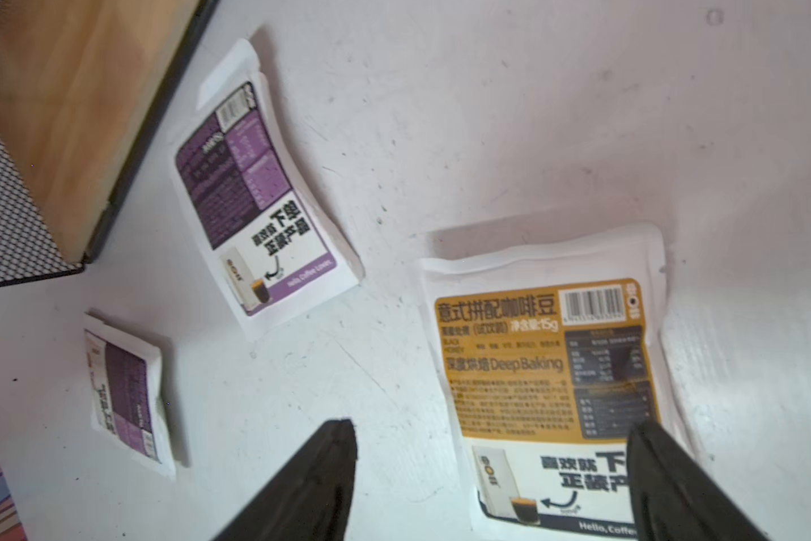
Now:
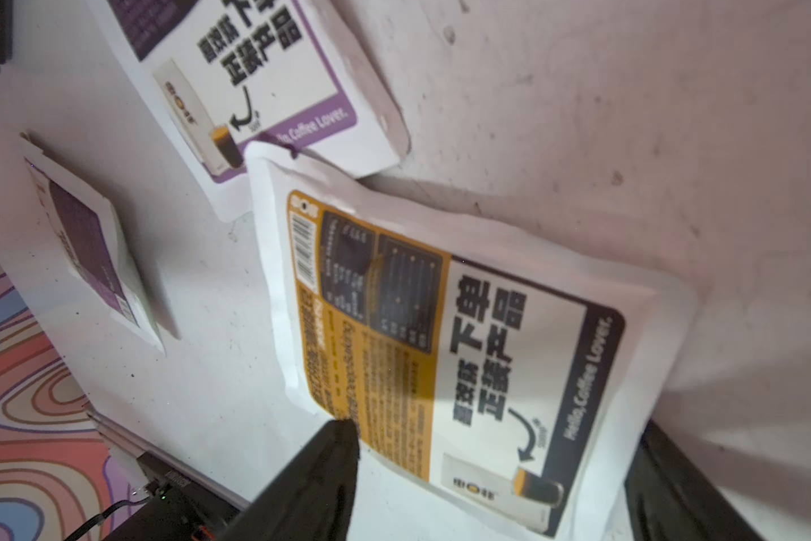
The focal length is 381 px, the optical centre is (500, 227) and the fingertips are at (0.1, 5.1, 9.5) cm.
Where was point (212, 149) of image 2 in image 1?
[251, 294]
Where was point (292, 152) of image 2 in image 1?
[298, 288]
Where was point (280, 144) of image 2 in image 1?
[293, 284]
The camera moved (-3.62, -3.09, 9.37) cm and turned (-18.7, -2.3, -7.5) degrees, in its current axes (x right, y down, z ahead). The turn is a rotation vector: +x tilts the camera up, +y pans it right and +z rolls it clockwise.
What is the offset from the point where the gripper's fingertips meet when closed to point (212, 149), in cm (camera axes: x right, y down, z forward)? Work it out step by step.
Same point in image 1: (251, 294)
Lens distortion: small
Corrected for the turn = (251, 294) rotated by (18.7, 2.3, 7.5) degrees = (272, 137)
Parallax in x = 272 - 212 = 60 px
Pixels from centre = 272 - 500 = -228 px
Depth = (focal length * move right - pixels from centre * move ahead) / parallax = (381 * (-3.62) - (-228) * 9.37) / 60 = (-1379.22 - (-2136.36)) / 60 = 757.14 / 60 = 12.6 cm
Right of the camera ≈ -9.5 cm
Down from the camera ≈ -2.4 cm
From the fingertips = (right, down, depth) - fingertips = (-9.5, -2.4, 12.6) - (0.1, 5.1, 9.5) = (-9.6, -7.5, 3.1) cm
Would the fingertips close on that exact spot? no
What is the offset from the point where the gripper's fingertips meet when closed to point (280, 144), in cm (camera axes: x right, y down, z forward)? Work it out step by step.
Same point in image 1: (293, 284)
Lens distortion: small
Corrected for the turn = (293, 284) rotated by (18.7, 2.3, 7.5) degrees = (312, 132)
Parallax in x = 312 - 280 = 32 px
Pixels from centre = 312 - 500 = -188 px
Depth = (focal length * move right - pixels from centre * move ahead) / parallax = (381 * (-3.62) - (-188) * 9.37) / 32 = (-1379.22 - (-1761.56)) / 32 = 382.34 / 32 = 11.9 cm
Right of the camera ≈ -6.9 cm
Down from the camera ≈ -2.4 cm
From the fingertips = (right, down, depth) - fingertips = (-6.9, -2.4, 11.9) - (0.1, 5.1, 9.5) = (-7.0, -7.5, 2.4) cm
Would the fingertips close on that exact spot? no
